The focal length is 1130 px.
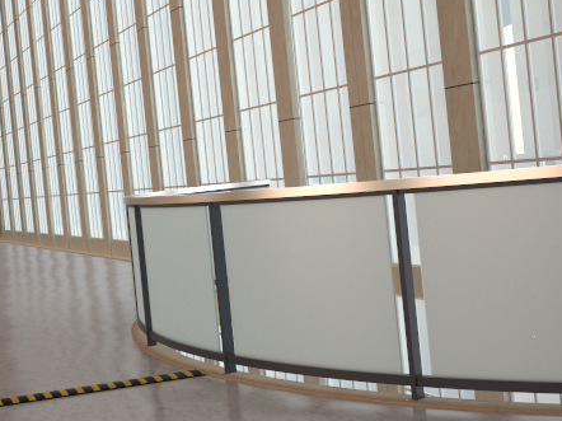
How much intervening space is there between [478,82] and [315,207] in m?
8.54

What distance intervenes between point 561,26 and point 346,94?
6481 millimetres

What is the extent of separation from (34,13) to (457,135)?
32971mm

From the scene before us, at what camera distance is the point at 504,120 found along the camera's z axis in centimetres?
1711

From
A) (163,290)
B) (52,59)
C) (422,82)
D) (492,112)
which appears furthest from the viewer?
(52,59)

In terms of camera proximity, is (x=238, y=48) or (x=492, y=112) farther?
(x=238, y=48)

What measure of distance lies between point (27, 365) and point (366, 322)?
484 centimetres

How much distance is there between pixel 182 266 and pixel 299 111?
12403 mm

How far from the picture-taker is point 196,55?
29016 millimetres

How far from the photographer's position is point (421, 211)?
351 inches

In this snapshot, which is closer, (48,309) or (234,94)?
(48,309)

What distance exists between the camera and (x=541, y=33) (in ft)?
52.8

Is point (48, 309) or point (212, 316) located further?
point (48, 309)

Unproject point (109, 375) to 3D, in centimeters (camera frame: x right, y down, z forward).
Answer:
(-175, 169, 1144)

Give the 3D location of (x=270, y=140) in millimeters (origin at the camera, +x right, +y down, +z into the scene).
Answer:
(-250, -1564, 25247)

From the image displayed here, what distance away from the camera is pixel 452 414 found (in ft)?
28.2

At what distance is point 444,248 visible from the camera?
348 inches

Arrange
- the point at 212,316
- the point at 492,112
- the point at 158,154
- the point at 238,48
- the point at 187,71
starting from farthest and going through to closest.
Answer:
the point at 158,154 → the point at 187,71 → the point at 238,48 → the point at 492,112 → the point at 212,316

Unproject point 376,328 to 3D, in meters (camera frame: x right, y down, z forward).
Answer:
(0.77, 0.96, 9.31)

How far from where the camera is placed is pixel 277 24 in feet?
78.2

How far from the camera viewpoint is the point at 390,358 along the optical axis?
924 centimetres

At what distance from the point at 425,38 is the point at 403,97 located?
1.28 metres

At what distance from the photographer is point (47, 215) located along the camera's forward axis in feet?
159
